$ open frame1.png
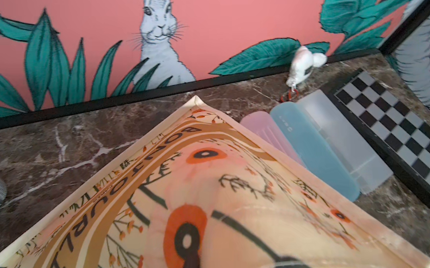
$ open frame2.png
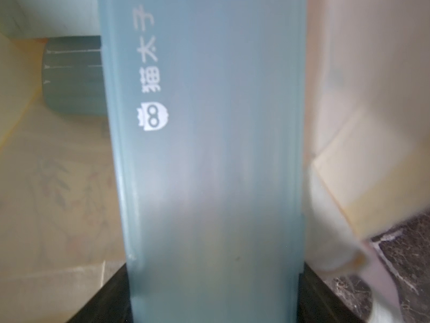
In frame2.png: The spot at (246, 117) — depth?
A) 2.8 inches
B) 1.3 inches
A
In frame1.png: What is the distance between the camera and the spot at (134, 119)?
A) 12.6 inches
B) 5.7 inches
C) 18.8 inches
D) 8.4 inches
C
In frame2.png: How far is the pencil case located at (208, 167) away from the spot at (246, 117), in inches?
0.9 inches
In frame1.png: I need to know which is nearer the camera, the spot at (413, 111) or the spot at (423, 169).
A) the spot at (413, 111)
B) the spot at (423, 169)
B
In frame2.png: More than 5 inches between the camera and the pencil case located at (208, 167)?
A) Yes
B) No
B
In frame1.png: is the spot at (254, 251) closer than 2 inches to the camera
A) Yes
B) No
B
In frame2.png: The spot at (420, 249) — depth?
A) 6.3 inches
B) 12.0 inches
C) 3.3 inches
A
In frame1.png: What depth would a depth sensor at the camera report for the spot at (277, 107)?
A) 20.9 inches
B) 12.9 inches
A
